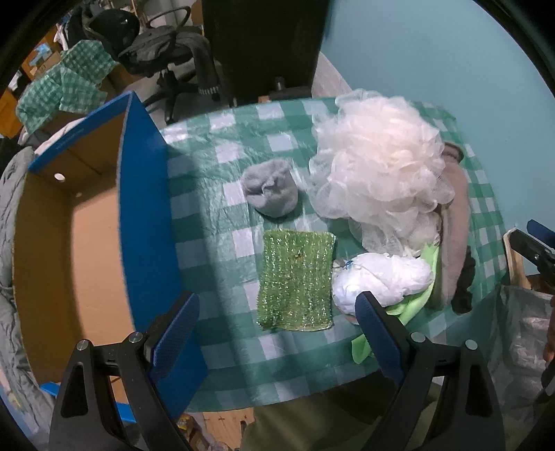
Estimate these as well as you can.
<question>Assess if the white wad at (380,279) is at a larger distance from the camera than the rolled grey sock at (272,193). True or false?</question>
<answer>False.</answer>
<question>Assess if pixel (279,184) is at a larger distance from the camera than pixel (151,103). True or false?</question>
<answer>False.</answer>
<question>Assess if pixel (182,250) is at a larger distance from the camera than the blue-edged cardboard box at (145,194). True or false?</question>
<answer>True.</answer>
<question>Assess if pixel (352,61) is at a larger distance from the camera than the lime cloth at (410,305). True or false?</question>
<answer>True.</answer>
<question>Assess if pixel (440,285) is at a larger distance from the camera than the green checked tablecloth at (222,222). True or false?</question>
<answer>False.</answer>
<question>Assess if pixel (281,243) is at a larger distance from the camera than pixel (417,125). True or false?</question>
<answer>True.</answer>
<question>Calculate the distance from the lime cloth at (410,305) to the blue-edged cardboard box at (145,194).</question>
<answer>28 cm.</answer>
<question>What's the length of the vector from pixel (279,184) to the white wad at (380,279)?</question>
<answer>12 cm.</answer>
